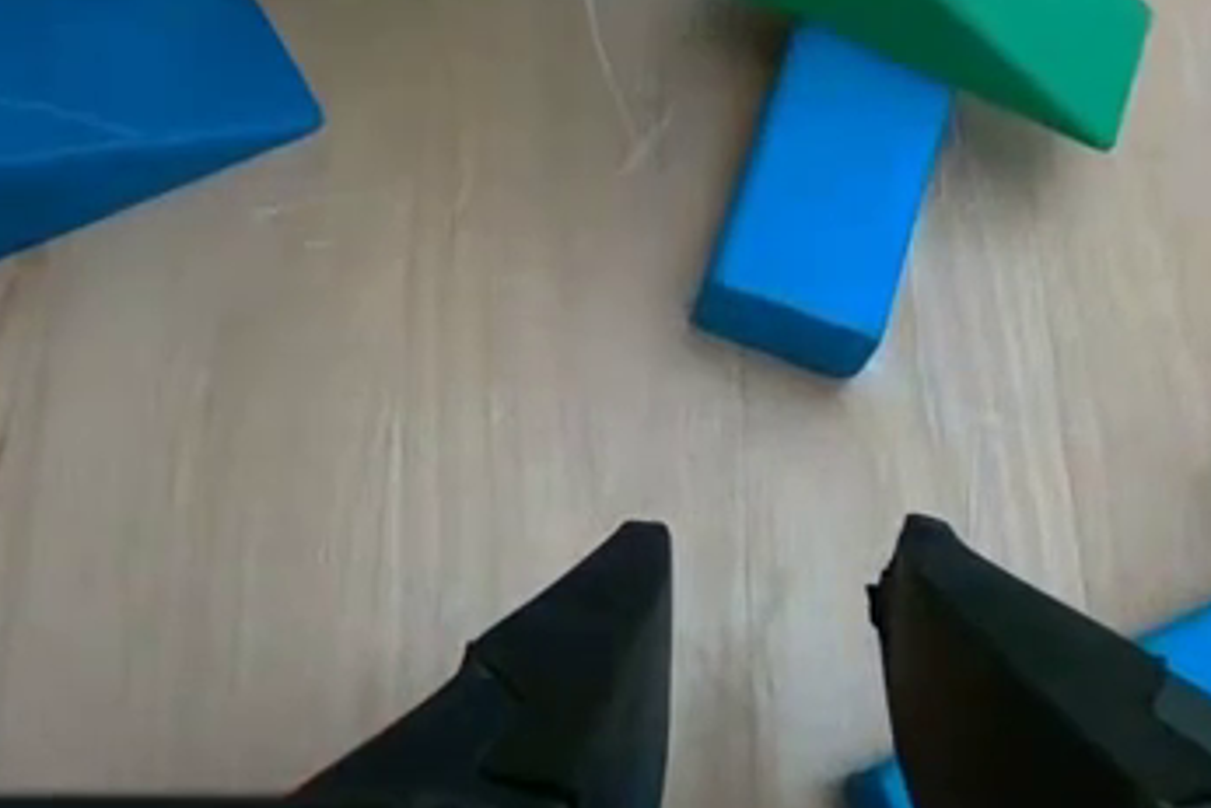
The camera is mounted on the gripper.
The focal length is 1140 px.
Along the camera's viewing axis, the blue bar at x=824, y=197 is 15 centimetres out.
